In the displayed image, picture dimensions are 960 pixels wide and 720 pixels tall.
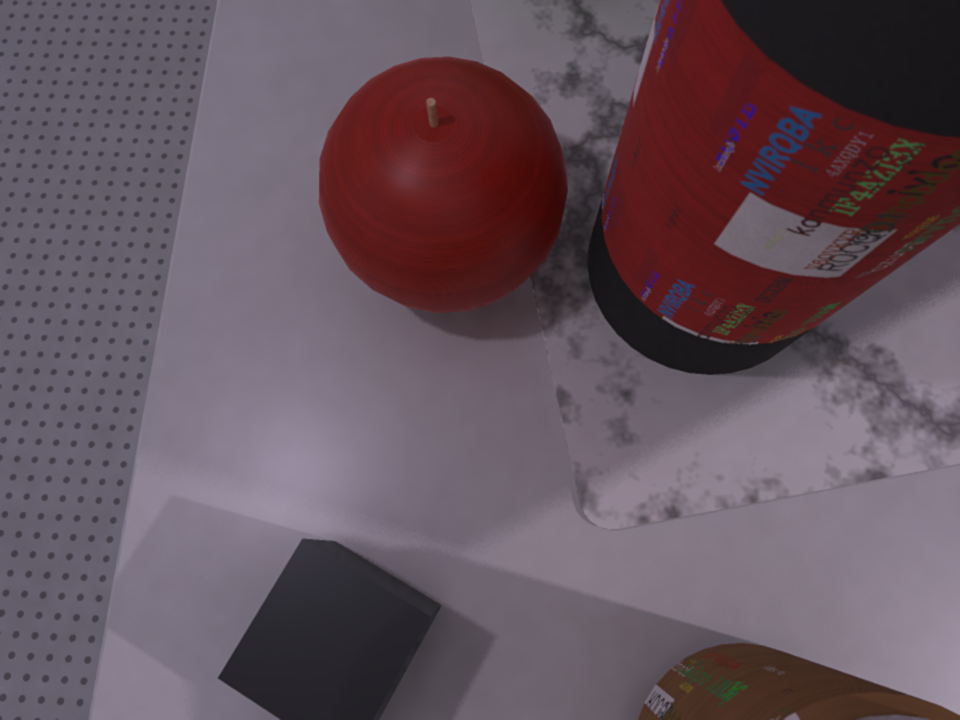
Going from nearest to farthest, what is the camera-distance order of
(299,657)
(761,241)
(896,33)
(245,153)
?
(896,33), (761,241), (299,657), (245,153)

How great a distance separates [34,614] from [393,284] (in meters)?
0.880

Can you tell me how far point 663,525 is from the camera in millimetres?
251

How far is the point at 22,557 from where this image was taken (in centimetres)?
87.7

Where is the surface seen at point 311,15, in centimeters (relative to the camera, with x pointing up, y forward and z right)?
(15.1, 31.2, -7.4)

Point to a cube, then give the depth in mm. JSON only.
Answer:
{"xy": [330, 637], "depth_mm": 203}

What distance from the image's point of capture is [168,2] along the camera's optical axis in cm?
109.0

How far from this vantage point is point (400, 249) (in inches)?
8.32

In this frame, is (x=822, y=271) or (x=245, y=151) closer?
(x=822, y=271)

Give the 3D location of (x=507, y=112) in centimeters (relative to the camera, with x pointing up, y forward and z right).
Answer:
(7.4, 21.1, 0.8)

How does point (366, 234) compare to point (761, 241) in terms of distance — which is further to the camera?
point (366, 234)

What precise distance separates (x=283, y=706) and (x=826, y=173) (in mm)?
189

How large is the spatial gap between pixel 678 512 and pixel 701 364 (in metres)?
0.053

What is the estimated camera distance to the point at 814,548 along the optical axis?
9.77 inches

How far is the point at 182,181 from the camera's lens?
1.009 meters

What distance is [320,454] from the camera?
0.261 meters

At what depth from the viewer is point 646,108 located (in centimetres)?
16.8

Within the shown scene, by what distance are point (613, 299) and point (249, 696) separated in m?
0.168
